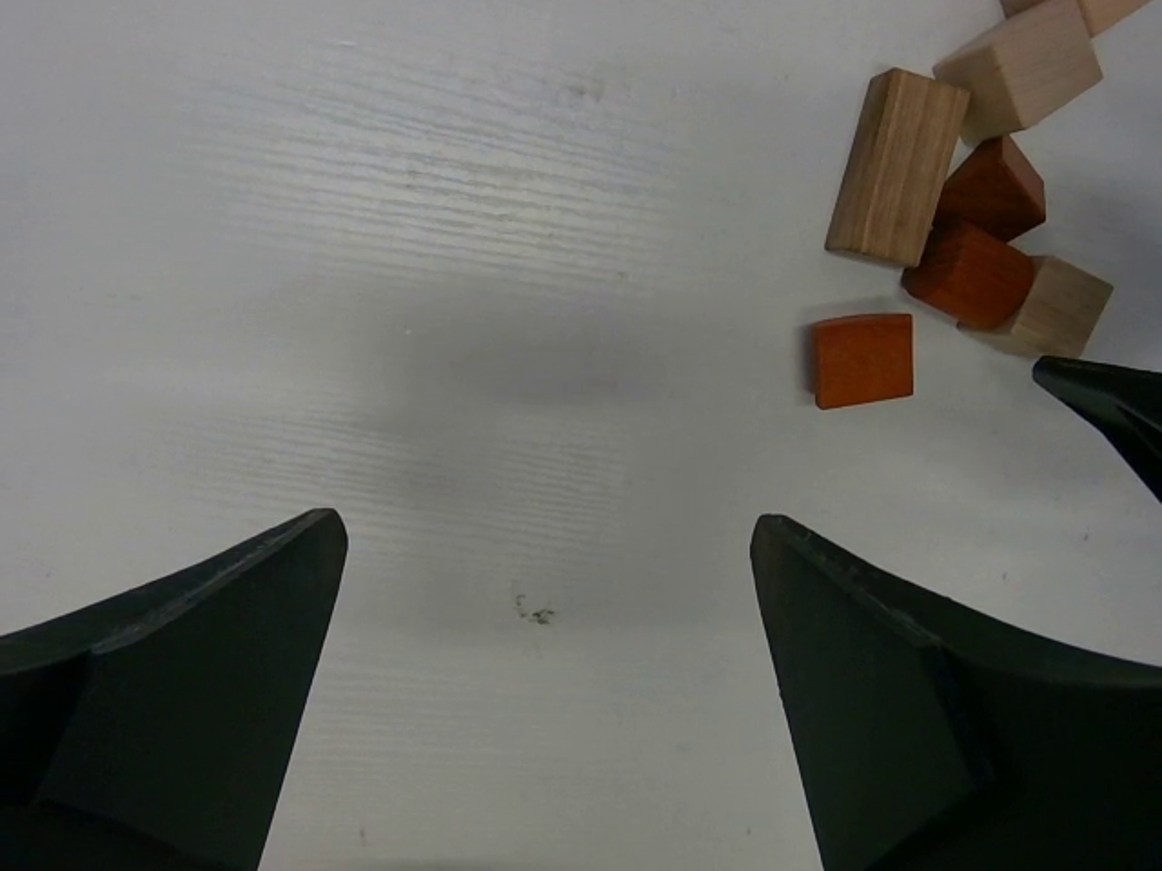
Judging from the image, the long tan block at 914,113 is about 6.0cm long.
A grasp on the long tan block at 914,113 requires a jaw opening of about 3.2cm.
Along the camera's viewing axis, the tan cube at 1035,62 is 21.9cm out.
